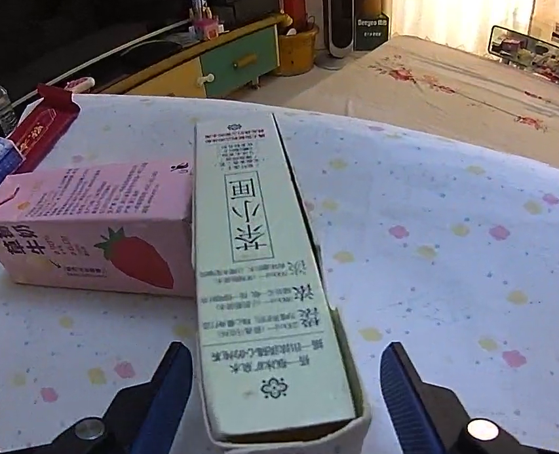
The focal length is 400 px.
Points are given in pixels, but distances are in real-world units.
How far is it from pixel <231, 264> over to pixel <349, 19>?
Somewhere around 231.7 centimetres.
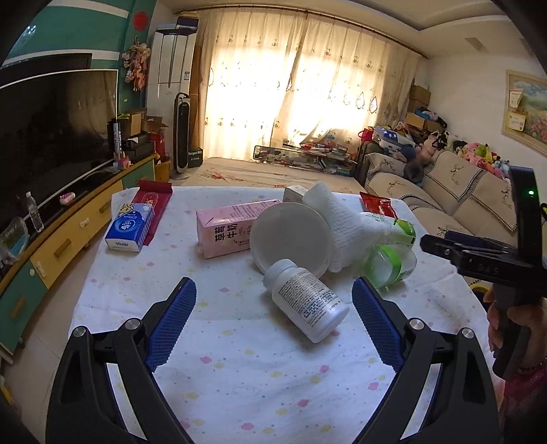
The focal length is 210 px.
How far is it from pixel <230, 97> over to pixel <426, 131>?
Somewhere around 247.1 centimetres.
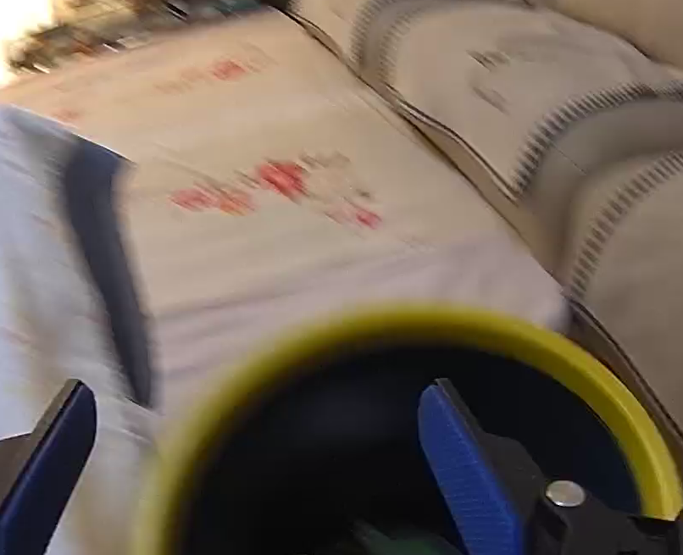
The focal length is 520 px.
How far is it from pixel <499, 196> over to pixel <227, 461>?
Somewhere around 88.0 centimetres.
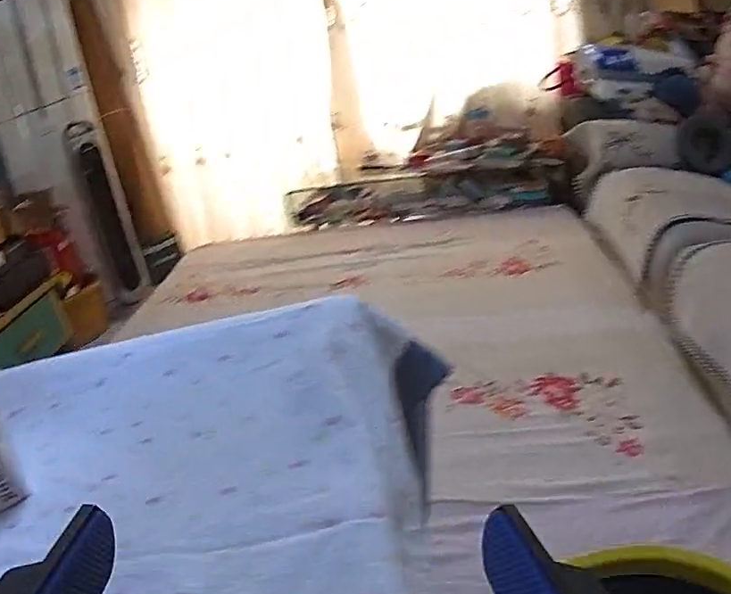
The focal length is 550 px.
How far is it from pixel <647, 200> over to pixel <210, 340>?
Somewhere around 143.4 centimetres.
